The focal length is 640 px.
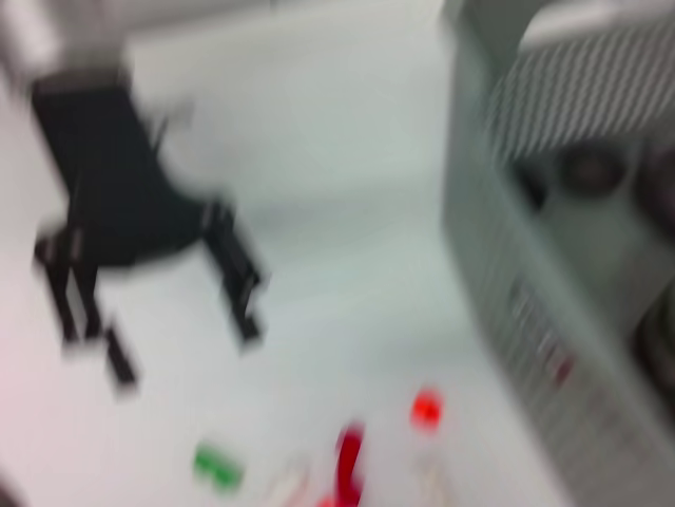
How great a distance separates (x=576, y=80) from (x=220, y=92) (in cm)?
31.1

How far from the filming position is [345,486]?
37.9 centimetres

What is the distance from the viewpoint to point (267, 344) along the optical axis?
442 mm

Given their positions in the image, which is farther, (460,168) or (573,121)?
(573,121)

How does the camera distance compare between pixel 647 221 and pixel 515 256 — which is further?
pixel 647 221

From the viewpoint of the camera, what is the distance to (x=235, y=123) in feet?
1.866

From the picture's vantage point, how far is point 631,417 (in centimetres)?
25.3

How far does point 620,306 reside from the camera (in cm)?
45.5

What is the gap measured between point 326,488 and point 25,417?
0.669ft

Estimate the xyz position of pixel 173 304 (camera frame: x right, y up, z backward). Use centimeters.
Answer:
(-12.3, -3.4, -46.5)

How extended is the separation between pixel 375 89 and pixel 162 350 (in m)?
0.302

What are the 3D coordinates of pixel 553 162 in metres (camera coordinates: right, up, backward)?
(0.166, 0.076, -0.511)

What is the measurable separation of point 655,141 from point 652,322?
0.206m

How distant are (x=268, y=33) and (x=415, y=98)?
0.172 meters

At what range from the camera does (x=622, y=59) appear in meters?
0.452

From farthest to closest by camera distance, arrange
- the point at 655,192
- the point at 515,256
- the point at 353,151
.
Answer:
the point at 353,151 → the point at 655,192 → the point at 515,256

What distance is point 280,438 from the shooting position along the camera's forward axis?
1.330ft

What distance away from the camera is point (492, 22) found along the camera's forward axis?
383mm

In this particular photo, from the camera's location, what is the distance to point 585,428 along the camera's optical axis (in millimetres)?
297

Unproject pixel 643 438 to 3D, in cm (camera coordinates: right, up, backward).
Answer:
(11.6, -7.0, -25.0)

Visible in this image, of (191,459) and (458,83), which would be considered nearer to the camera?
(458,83)

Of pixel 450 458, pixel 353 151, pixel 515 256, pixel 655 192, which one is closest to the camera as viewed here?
pixel 515 256

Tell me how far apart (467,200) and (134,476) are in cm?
26.2
